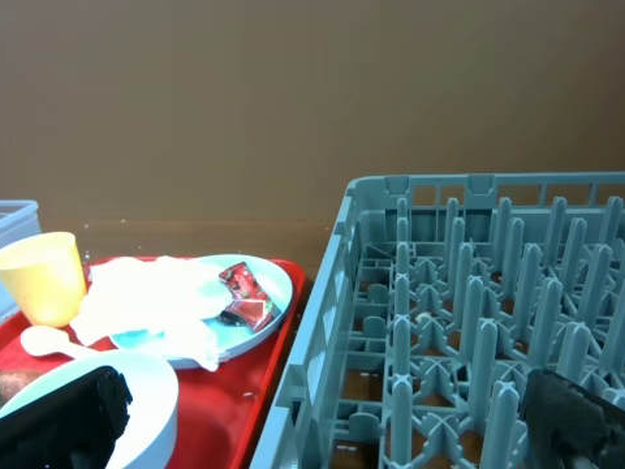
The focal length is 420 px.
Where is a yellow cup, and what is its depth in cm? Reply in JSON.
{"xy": [37, 266], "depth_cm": 39.8}
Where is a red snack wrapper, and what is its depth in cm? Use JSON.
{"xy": [251, 306], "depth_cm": 42.6}
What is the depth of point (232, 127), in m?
0.619
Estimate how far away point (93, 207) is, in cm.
72.4
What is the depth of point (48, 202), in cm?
73.8
